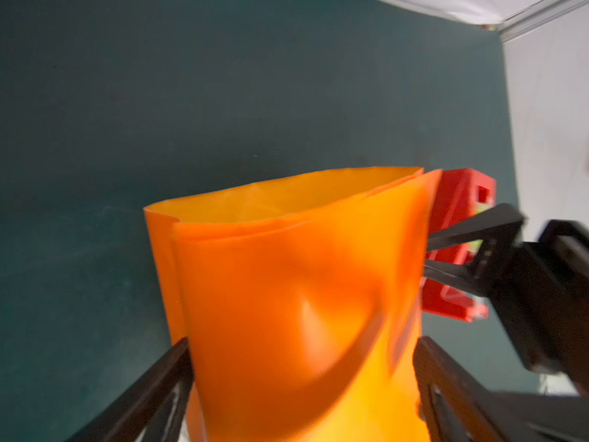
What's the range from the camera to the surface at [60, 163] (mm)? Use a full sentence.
Looking through the camera, the surface at [60, 163] is about 133 mm away.
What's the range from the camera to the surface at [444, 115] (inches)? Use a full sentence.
The estimated depth of the surface at [444, 115] from the camera is 13.2 in.
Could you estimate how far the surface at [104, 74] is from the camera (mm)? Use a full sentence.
The distance from the camera to the surface at [104, 74] is 141 mm.
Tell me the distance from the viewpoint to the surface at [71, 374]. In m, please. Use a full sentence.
Looking through the camera, the surface at [71, 374] is about 0.139 m away.
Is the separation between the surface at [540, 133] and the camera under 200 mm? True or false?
False
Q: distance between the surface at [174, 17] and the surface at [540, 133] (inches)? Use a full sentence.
Going straight from the surface at [174, 17] to the surface at [540, 133] covers 24.8 in.
